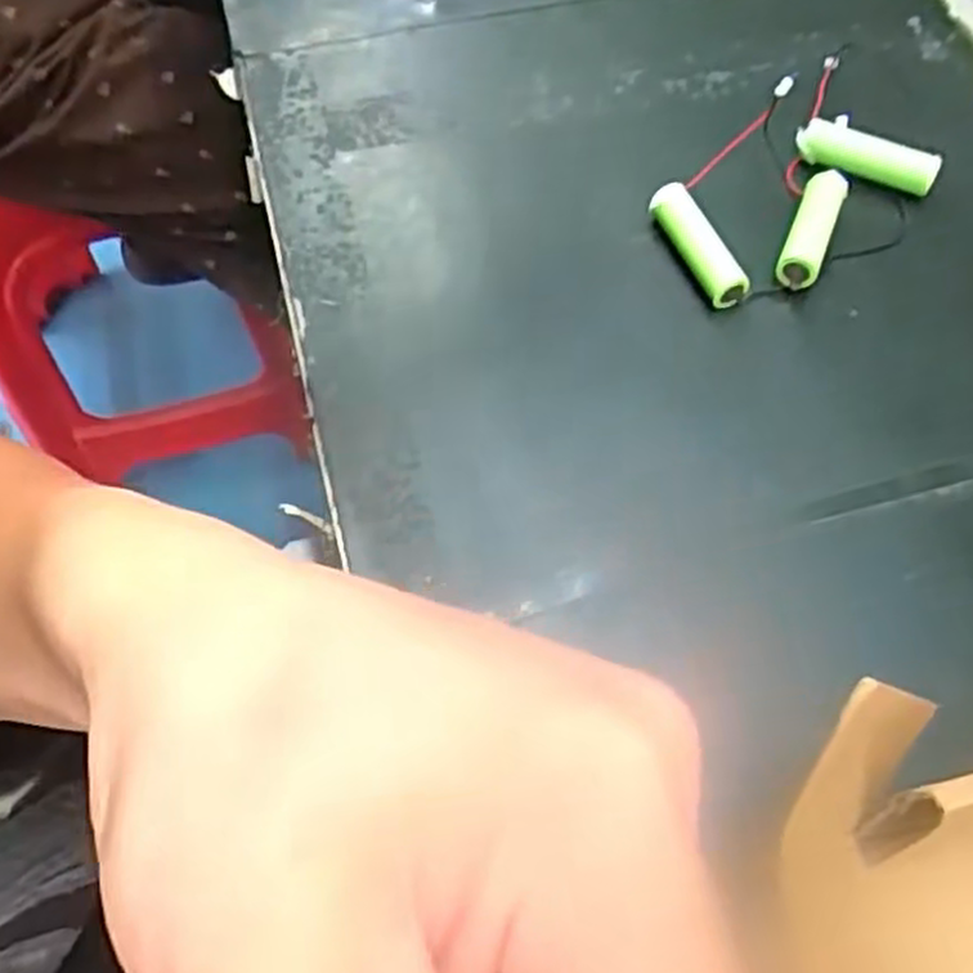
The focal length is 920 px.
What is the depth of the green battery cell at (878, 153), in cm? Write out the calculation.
Edges: (796, 133), (937, 177)
True span ≈ 5.7 cm
Span in the image = √((937 - 796)² + (177 - 133)²) = 148 px
Depth = focal length · true span / span in the image = 920 · 5.7 / 148 = 35.4 cm
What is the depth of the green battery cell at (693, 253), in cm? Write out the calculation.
Edges: (658, 188), (738, 303)
True span ≈ 5.1 cm
Span in the image = √((738 - 658)² + (303 - 188)²) = 140 px
Depth = focal length · true span / span in the image = 920 · 5.1 / 140 = 33.5 cm
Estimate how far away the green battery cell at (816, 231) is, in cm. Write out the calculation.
Edges: (835, 169), (789, 291)
True span ≈ 4.8 cm
Span in the image = √((835 - 789)² + (291 - 169)²) = 130 px
Depth = focal length · true span / span in the image = 920 · 4.8 / 130 = 34.0 cm
